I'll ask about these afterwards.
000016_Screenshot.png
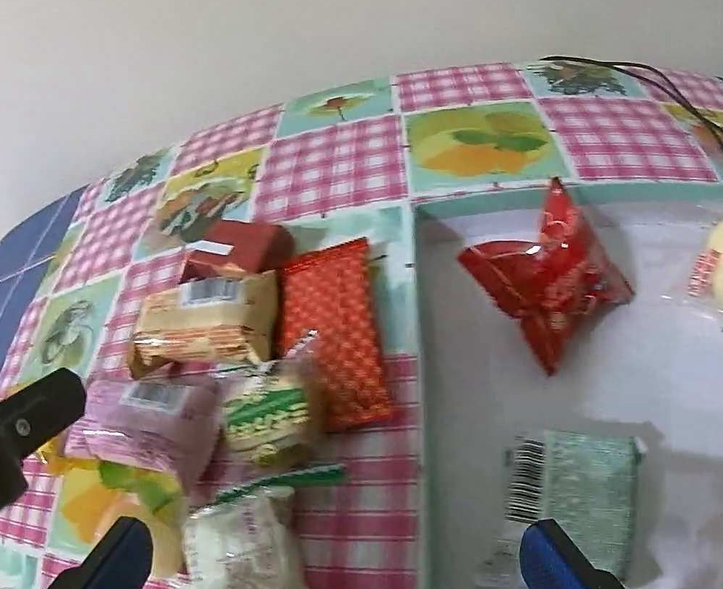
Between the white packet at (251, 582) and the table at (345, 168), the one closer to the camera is the white packet.
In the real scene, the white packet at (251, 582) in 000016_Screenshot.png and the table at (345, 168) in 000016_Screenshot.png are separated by 293mm, point to point.
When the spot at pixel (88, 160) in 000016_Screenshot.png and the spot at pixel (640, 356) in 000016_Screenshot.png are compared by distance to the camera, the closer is the spot at pixel (640, 356) in 000016_Screenshot.png.
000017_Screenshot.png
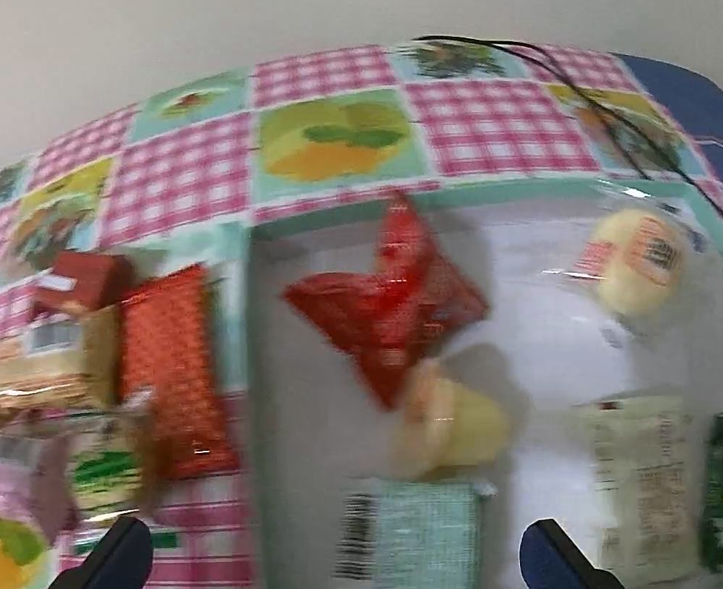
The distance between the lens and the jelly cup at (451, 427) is 156mm.
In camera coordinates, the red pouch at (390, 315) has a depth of 178mm.
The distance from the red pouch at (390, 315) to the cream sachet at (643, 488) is 132mm.
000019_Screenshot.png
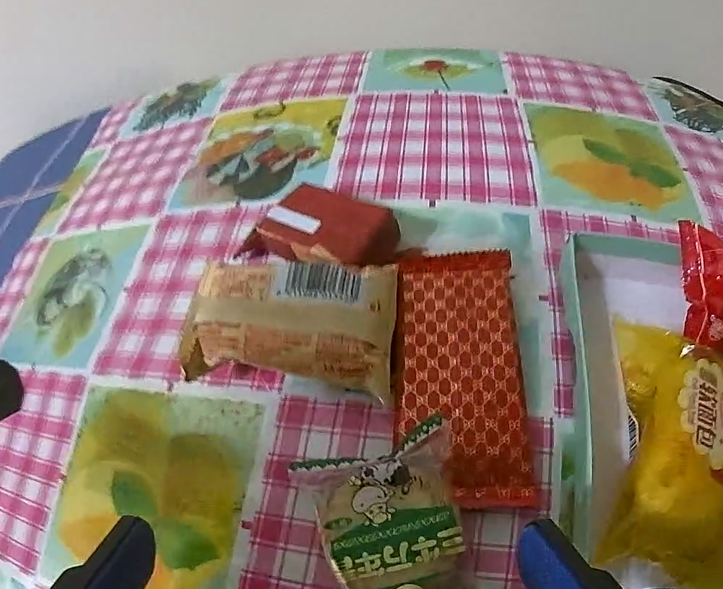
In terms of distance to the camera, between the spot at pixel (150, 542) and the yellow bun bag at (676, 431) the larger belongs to the yellow bun bag at (676, 431).
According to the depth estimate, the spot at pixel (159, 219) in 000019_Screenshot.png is 290mm from the camera.
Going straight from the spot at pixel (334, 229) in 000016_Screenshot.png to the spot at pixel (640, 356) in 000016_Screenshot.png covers 209mm.
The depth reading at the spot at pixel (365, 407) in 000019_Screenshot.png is 189mm.
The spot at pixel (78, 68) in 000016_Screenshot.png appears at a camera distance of 431mm.
